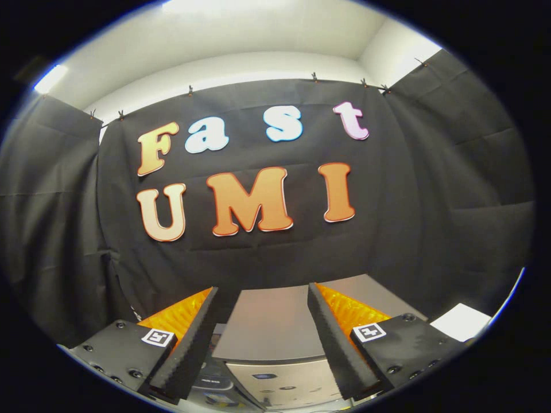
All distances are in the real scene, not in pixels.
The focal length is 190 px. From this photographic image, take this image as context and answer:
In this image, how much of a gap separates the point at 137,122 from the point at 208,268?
1197mm

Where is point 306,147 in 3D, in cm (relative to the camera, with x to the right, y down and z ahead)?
(16.0, -34.2, 89.5)

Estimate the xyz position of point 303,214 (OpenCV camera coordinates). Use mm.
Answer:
(131, 43, 860)

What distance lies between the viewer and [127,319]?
26.14 inches

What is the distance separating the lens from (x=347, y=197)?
88.3 centimetres

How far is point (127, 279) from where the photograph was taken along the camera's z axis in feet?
2.50

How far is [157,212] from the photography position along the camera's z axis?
0.84 metres

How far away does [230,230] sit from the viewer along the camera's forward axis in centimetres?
83.2

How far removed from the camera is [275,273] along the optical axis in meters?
0.83

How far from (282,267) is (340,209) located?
42.0 centimetres

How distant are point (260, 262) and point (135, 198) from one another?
80.2 cm

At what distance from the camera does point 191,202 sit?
33.15 inches

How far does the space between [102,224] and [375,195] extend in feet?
5.13

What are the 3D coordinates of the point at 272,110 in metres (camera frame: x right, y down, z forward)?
(-0.009, -0.623, 0.935)

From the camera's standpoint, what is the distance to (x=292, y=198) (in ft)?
2.83

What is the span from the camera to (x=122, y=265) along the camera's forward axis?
2.510 feet

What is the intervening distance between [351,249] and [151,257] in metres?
1.05

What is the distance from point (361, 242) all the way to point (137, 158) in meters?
1.37
